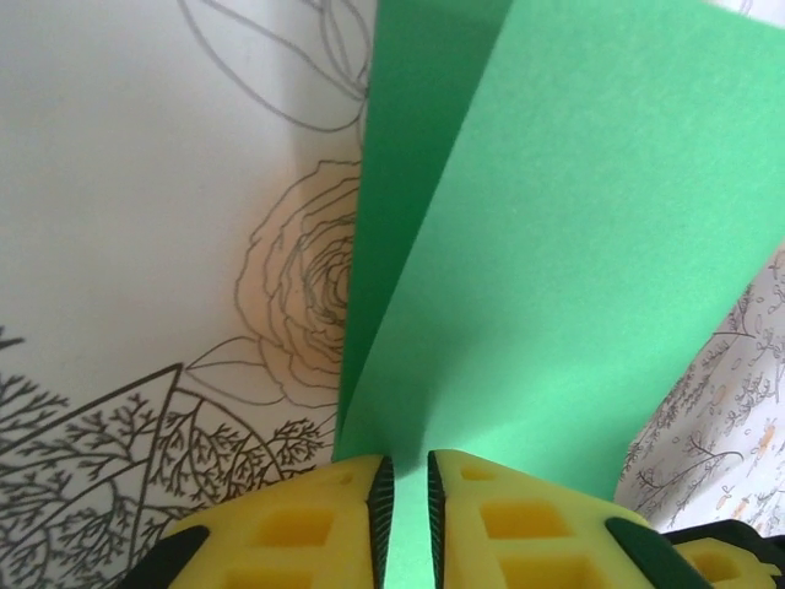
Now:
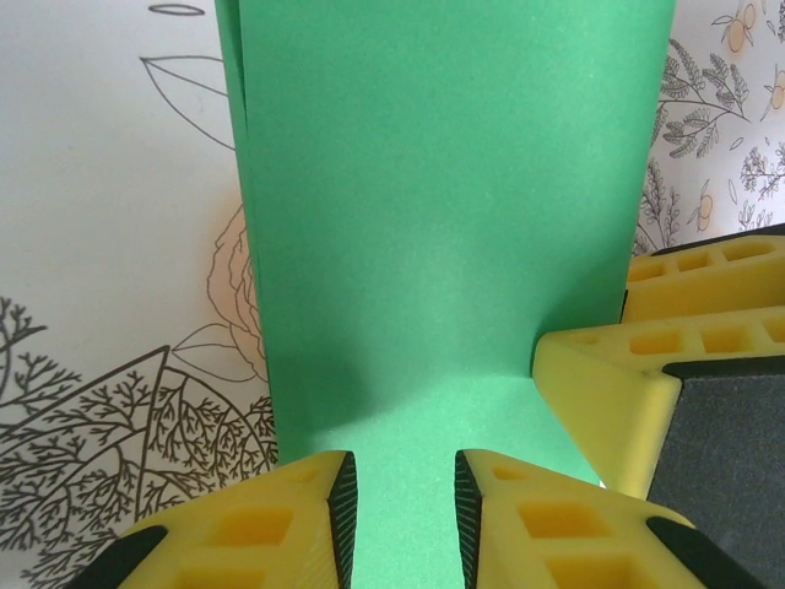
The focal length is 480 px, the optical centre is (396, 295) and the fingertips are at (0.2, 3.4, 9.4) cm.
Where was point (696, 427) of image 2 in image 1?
out of view
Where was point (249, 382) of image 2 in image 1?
[275, 405]
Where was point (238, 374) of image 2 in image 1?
[263, 396]
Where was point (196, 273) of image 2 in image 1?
[223, 274]
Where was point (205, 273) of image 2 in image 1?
[234, 274]
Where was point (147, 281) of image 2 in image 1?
[161, 283]
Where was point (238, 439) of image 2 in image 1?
[257, 469]
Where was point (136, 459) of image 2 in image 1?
[134, 494]
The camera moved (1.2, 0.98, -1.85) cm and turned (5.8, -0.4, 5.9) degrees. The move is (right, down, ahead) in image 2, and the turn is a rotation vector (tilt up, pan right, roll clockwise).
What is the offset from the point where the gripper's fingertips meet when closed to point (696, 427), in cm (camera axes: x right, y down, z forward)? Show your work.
Match in image 1: out of view, so can't triangulate
Estimated depth ~ 8.7 cm
Right of the camera = (x - centre x) * depth / focal length = (696 - 396) * 8.7 / 480 = 5.4 cm
Down from the camera = (y - centre y) * depth / focal length = (427 - 295) * 8.7 / 480 = 2.4 cm
From the fingertips = (right, down, depth) - fingertips = (5.4, 2.4, 8.7) - (0.2, 3.4, 9.4) = (5.2, -1.0, -0.7) cm
Would closing now pinch that exact spot? no
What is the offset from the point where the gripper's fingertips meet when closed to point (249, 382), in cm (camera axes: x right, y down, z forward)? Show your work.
Match in image 1: (275, 405)
Lens distortion: small
With the camera's turn undone = (275, 405) rotated by (-5.8, 0.4, -5.9) degrees = (290, 469)
Shift in y = 469 - 382 = 87 px
Pixels from centre = 469 - 295 = 174 px
Depth = (focal length * move down - pixels from centre * move ahead) / shift = (480 * 0.98 - 174 * (-1.85)) / 87 = (470.4 - (-321.9)) / 87 = 792.3 / 87 = 9.1 cm
Right of the camera = (x - centre x) * depth / focal length = (249 - 396) * 9.1 / 480 = -2.8 cm
Down from the camera = (y - centre y) * depth / focal length = (382 - 295) * 9.1 / 480 = 1.6 cm
From the fingertips = (right, down, depth) - fingertips = (-2.8, 1.6, 9.1) - (0.2, 3.4, 9.4) = (-3.0, -1.8, -0.3) cm
Would closing now pinch that exact spot? maybe
